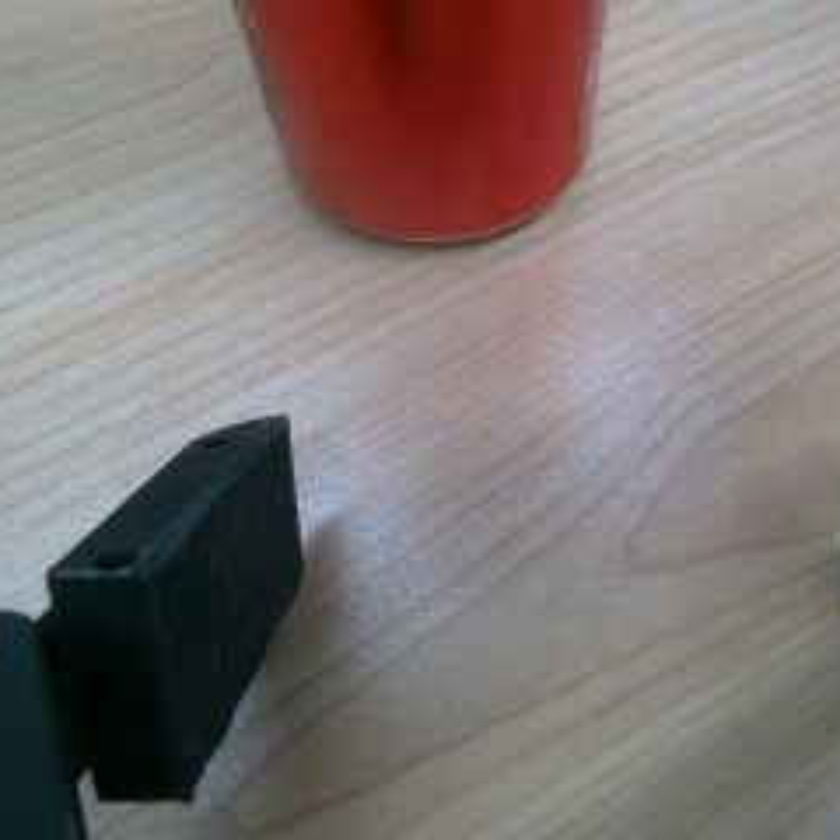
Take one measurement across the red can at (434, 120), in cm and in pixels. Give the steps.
True size ≈ 5.1 cm
Edge pixels: (274, 120), (589, 120)
Apparent size = 589 - 274 = 315 px
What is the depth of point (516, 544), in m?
0.11
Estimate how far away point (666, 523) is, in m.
0.11
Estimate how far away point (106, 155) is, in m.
0.14
